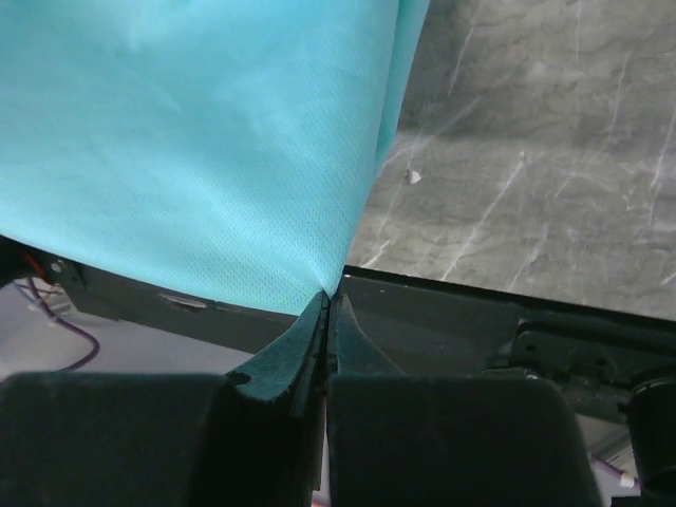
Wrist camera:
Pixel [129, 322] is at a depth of 45.2 centimetres.
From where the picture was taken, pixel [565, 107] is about 19.0 centimetres away.
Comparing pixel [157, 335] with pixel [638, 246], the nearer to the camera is pixel [638, 246].
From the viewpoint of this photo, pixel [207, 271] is 15.5 centimetres away.
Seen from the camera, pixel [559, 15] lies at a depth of 17.2 centimetres.
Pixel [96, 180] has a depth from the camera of 17.2 centimetres.
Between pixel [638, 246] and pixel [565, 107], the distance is 8.6 centimetres.
